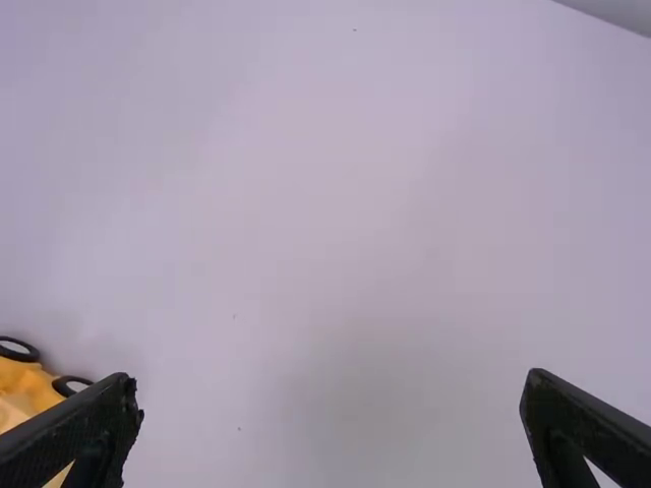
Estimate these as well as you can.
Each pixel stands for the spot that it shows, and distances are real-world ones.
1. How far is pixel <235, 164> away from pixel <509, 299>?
191 mm
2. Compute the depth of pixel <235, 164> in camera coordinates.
262 mm
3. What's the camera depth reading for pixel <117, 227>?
253 mm
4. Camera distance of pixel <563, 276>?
240 mm
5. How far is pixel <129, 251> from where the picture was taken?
248 mm
